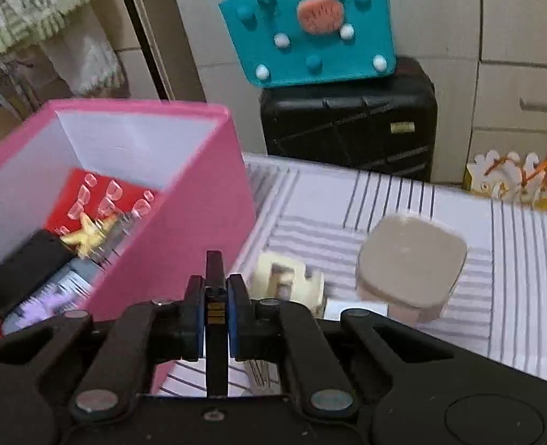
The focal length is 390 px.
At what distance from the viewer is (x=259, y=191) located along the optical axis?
1.207 feet

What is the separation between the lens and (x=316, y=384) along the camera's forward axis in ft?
0.21

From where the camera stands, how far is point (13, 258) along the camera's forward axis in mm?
309

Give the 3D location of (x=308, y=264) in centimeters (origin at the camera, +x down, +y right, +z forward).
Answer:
(3.2, 2.7, 30.5)

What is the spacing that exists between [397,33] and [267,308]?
0.87 metres

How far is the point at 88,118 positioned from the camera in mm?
325

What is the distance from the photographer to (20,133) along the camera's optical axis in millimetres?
307

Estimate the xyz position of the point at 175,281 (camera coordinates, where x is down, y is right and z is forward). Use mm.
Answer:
(37, -59, 235)

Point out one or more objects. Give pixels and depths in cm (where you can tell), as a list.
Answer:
- pink box (176, 243): 22.9 cm
- thin black battery (215, 280)

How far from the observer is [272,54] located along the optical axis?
2.327ft

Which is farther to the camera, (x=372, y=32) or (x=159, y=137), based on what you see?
(x=372, y=32)

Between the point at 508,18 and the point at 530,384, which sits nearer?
the point at 530,384

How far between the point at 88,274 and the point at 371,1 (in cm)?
62.0

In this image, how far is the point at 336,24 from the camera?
625 millimetres

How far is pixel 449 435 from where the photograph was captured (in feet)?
0.17

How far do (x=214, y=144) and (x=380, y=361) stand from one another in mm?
201

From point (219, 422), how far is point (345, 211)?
292mm

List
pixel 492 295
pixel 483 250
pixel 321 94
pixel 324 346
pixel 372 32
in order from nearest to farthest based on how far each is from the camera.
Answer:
1. pixel 324 346
2. pixel 492 295
3. pixel 483 250
4. pixel 372 32
5. pixel 321 94
